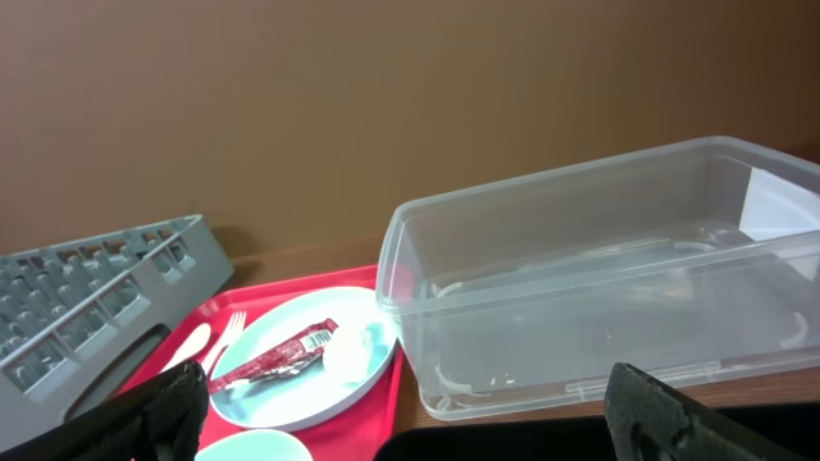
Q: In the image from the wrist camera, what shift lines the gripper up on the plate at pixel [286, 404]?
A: Left 10.3 cm, down 21.0 cm
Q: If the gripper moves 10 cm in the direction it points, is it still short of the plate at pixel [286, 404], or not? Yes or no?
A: Yes
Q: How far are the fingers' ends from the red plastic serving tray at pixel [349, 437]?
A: Approx. 25.0 cm
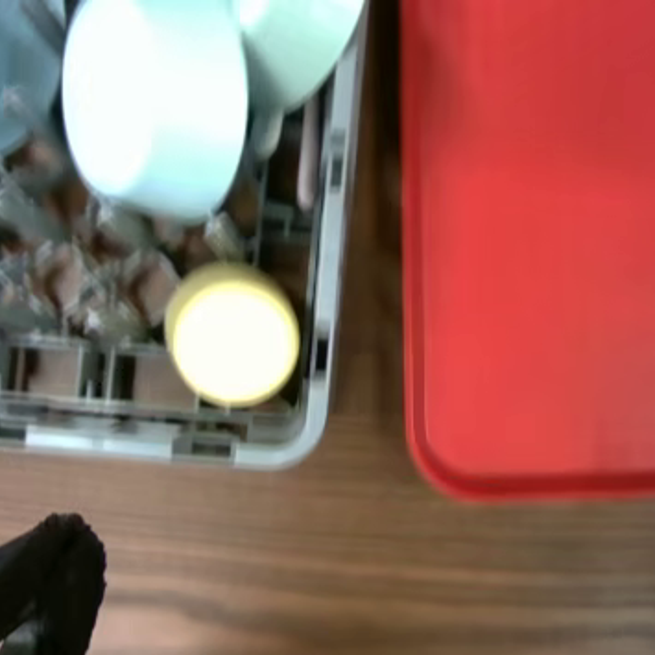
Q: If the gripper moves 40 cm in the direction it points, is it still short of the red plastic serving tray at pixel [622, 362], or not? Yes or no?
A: No
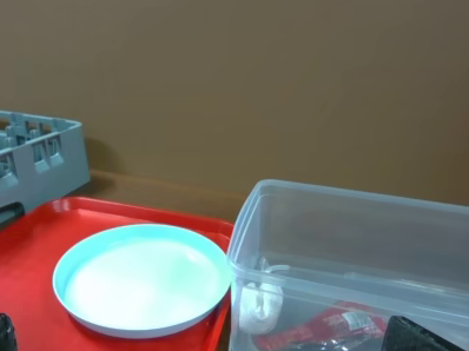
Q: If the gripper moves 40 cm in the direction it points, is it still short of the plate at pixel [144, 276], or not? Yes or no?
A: No
